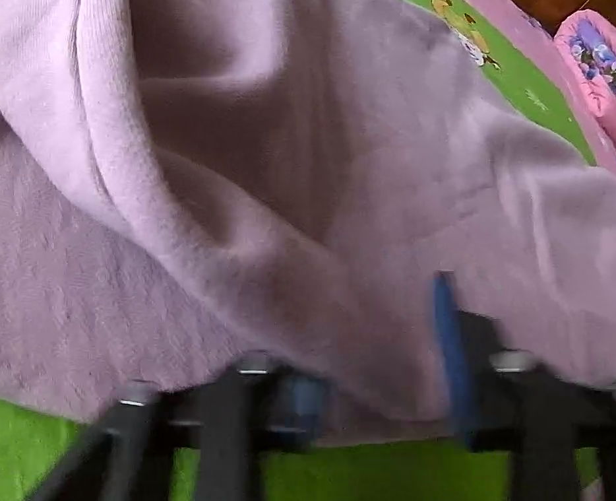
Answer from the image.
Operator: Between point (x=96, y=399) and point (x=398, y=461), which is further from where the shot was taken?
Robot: point (x=398, y=461)
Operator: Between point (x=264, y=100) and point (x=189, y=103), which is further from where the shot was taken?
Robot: point (x=264, y=100)
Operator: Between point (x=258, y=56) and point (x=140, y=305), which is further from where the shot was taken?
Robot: point (x=258, y=56)
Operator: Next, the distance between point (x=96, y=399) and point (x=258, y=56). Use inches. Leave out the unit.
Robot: 5.5
